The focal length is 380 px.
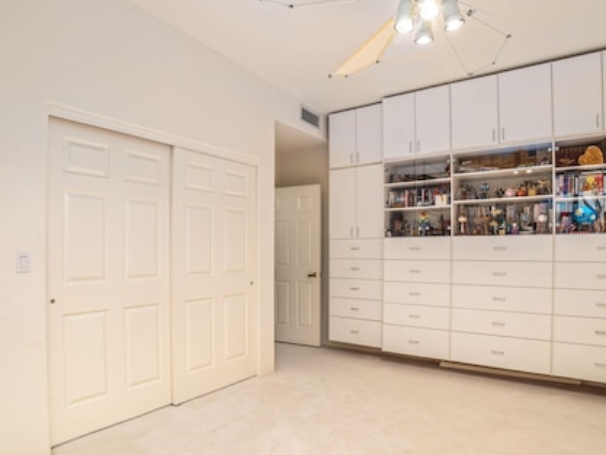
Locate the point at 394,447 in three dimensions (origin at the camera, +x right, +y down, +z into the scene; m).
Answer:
(0.57, 1.36, 2.31)

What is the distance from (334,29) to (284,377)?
3062 mm

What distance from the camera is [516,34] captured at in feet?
9.45

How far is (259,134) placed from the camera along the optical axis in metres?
3.72

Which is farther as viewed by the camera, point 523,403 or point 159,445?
point 523,403

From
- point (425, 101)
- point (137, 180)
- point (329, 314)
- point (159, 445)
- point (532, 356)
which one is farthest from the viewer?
point (329, 314)

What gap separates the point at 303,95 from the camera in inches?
162

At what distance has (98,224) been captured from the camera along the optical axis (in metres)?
2.57

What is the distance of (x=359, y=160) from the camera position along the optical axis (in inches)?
174

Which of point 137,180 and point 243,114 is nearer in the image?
point 137,180

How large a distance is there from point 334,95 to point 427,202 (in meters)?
1.54

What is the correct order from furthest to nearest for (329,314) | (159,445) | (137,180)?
(329,314)
(137,180)
(159,445)

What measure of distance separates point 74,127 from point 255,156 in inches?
61.2

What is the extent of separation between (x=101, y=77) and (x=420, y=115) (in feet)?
9.64

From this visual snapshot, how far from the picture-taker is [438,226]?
4104 mm

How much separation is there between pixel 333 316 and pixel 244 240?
1609 mm

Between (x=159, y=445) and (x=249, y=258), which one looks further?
(x=249, y=258)

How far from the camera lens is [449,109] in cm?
378

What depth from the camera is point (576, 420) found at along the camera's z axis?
8.64ft

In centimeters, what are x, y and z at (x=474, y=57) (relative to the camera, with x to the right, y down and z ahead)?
(151, -149, 326)

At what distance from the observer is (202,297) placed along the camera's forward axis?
323cm

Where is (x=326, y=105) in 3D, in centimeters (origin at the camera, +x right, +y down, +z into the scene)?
(28, -142, 442)

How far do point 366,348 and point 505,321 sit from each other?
1.64 metres
